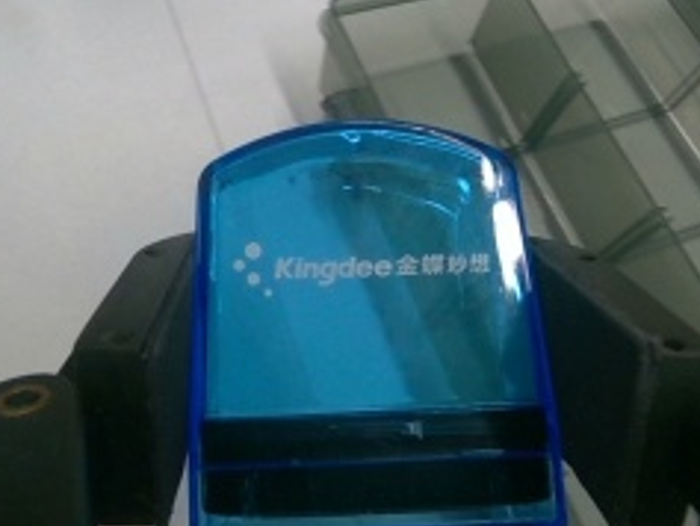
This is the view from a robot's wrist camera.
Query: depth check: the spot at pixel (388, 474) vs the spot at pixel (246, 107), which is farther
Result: spot at pixel (246, 107)
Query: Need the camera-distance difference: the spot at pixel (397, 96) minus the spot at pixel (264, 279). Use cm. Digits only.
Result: 15.5
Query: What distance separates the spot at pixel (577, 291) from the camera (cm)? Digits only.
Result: 8.1
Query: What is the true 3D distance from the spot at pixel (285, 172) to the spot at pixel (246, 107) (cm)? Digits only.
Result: 15.1
